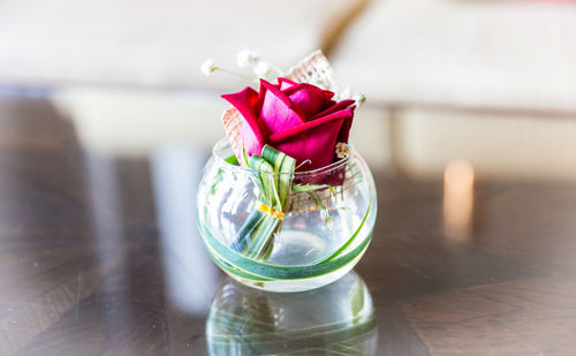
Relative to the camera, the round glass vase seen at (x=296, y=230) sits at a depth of fifty-two centimetres.
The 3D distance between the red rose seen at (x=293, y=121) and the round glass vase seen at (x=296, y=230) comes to nine centimetres.
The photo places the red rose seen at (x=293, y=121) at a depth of forty-six centimetres.
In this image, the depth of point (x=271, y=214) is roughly forty-seven centimetres.
